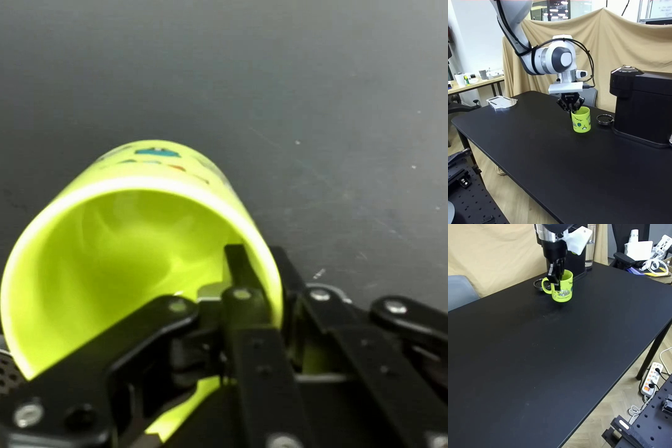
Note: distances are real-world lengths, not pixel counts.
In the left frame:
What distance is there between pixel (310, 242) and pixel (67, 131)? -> ~15.8 cm
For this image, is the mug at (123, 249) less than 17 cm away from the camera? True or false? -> false
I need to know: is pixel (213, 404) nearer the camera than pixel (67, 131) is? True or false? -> true
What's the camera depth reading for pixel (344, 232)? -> I'd say 27.9 cm.
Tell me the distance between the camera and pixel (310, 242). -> It's about 28.1 cm away.
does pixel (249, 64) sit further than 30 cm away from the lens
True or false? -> false
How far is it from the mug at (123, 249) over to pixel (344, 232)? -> That's roughly 13.4 cm.
